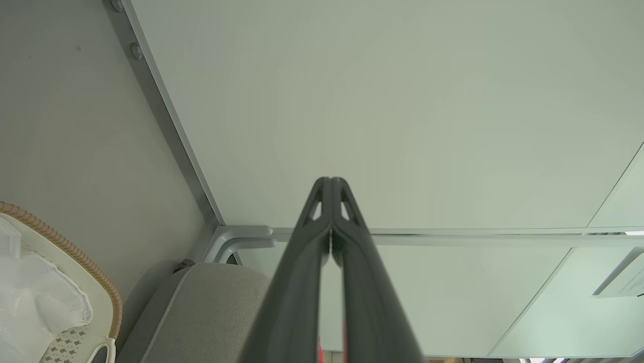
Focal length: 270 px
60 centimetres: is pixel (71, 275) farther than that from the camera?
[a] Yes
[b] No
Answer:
[b]
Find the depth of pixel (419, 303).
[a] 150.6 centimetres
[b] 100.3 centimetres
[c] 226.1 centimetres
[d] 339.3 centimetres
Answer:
[b]
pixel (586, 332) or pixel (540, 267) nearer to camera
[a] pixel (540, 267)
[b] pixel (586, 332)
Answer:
[a]
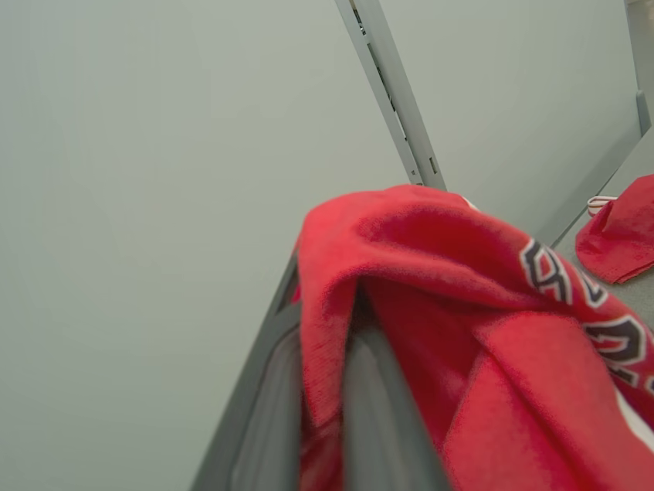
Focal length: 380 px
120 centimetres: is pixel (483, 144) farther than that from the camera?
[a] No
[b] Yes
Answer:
[a]
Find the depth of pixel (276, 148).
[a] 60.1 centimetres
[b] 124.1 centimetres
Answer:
[a]
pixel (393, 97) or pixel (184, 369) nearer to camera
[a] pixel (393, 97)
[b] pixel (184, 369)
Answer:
[b]
